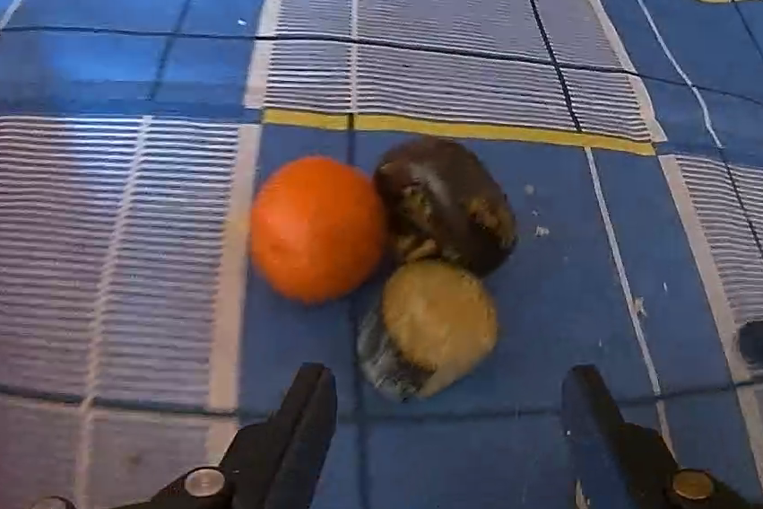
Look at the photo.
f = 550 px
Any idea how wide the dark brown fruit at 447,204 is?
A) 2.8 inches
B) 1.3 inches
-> B) 1.3 inches
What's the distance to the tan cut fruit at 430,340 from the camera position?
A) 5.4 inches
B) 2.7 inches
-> A) 5.4 inches
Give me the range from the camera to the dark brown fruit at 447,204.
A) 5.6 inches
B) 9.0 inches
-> A) 5.6 inches
